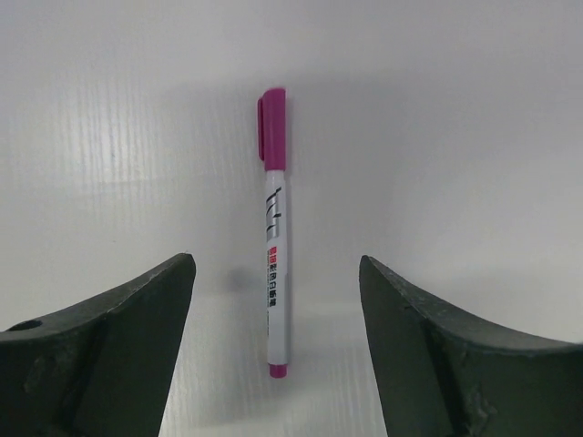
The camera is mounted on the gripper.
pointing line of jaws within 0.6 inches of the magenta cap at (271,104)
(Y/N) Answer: N
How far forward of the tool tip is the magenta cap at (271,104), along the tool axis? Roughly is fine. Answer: 3 inches
